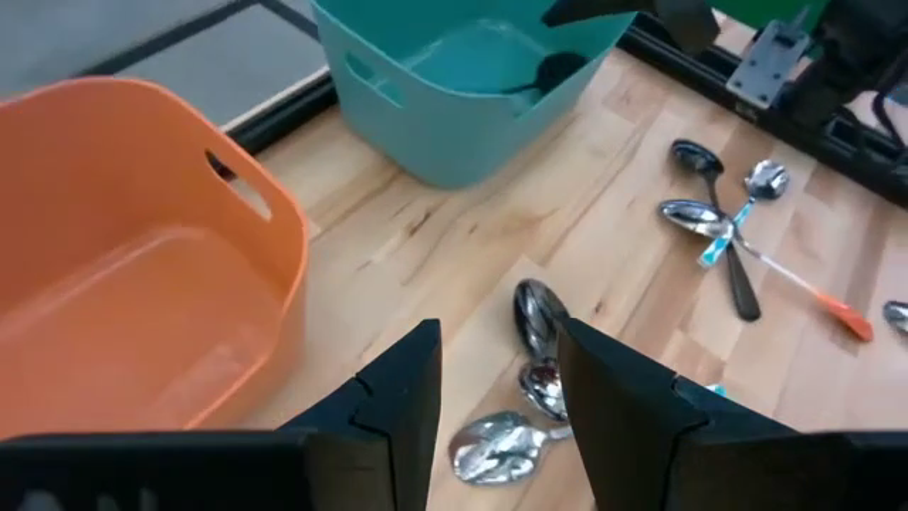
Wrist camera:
For the teal bin near 427,56 to end up where the orange bin near 152,270 is, the camera-frame move is 181 mm left, 219 mm down and 158 mm back.
The dark spoon near 695,156, as compared with the teal bin near 427,56, is found further to the right in the image.
For the dark spoon near 695,156 versus the orange bin near 152,270 in the camera frame, the vertical direction is up.
